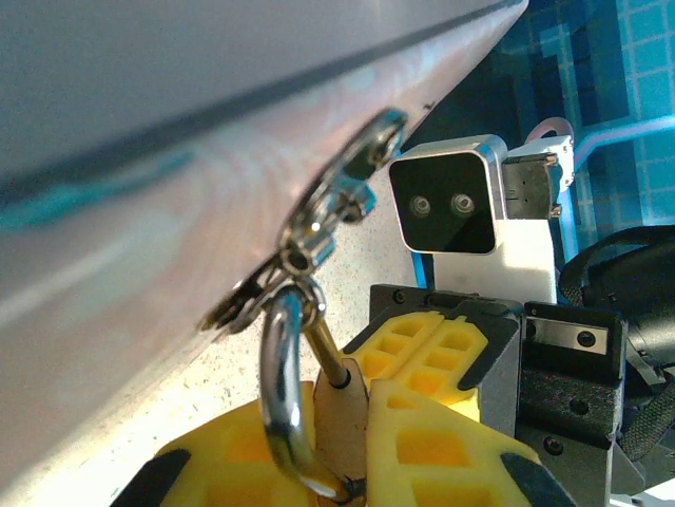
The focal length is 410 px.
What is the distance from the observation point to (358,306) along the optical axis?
424 mm

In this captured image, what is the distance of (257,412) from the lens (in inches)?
2.89

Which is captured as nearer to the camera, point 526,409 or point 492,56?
point 526,409

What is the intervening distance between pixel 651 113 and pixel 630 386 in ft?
1.482

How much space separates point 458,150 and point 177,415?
192mm

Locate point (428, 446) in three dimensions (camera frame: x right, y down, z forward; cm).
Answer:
(1.5, 3.2, 6.8)

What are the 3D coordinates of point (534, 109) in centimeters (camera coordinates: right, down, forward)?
(26.8, -19.5, 55.5)

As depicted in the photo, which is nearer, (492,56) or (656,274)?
(656,274)

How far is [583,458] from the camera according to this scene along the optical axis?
0.458ft

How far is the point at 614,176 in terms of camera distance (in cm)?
53.2

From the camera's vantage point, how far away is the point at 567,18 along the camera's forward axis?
1.695ft

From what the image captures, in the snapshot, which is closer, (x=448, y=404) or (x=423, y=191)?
(x=448, y=404)

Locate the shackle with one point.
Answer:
[280,391]

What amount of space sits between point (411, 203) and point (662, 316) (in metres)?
0.125

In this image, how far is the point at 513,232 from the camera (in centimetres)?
16.2

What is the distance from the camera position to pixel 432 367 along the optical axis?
131 millimetres

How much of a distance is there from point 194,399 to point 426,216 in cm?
16.4

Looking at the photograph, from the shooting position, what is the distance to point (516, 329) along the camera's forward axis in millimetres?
134
